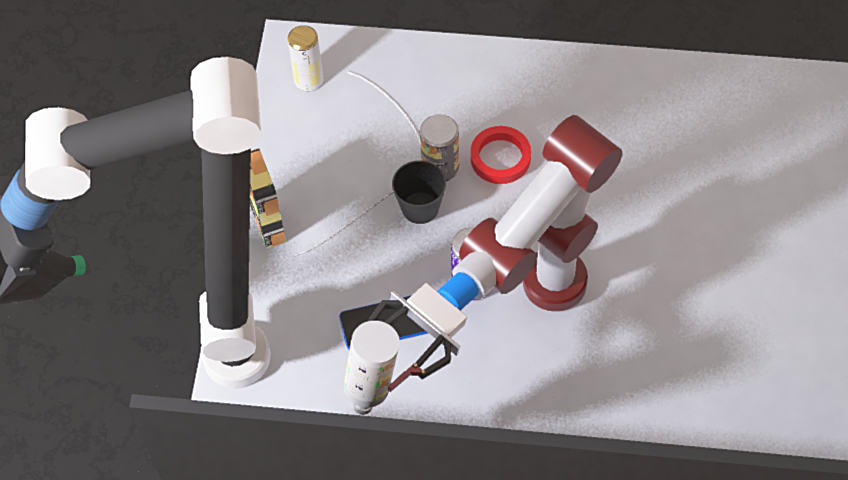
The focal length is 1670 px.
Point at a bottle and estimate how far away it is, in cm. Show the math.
Position in the image: (370, 365)
Edges: (348, 363), (392, 372)
Size in the image = sqrt((392 - 348)**2 + (372 - 363)**2) = 45 px
Actual size ~ 6.3 cm
Depth = focal length * actual size / size in the image = 1670 * 6.3 / 45 = 233.8 cm
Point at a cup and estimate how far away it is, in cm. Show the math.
Position in the image: (419, 190)
Edges: (419, 160), (419, 223)
Size in the image = 223 - 160 = 63 px
Actual size ~ 10.7 cm
Depth = focal length * actual size / size in the image = 1670 * 10.7 / 63 = 283.6 cm
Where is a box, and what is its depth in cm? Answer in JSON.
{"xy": [265, 202], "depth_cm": 271.9}
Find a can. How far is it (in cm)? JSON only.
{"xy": [305, 58], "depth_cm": 291.0}
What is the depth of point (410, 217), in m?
2.839
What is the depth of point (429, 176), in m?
2.848
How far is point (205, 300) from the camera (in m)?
2.624
